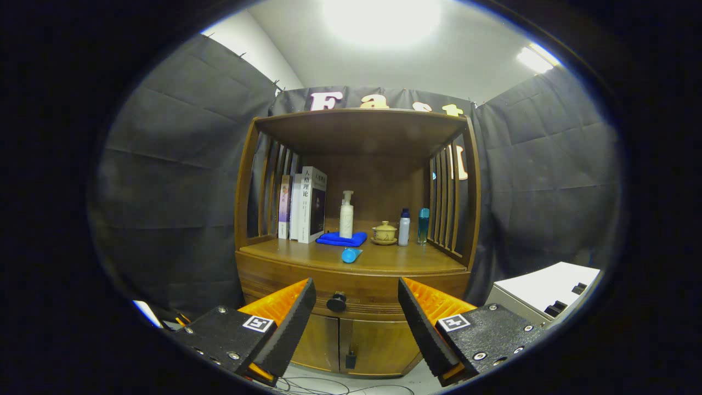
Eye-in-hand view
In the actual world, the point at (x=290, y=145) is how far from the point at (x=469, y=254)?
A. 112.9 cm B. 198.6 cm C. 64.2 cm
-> C
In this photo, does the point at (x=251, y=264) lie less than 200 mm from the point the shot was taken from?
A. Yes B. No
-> B
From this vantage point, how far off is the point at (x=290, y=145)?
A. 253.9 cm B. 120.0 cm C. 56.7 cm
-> C
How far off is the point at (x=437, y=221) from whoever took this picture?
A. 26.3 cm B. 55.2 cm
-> B
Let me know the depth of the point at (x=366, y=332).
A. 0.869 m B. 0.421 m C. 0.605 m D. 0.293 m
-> D
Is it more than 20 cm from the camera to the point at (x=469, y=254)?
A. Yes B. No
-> A
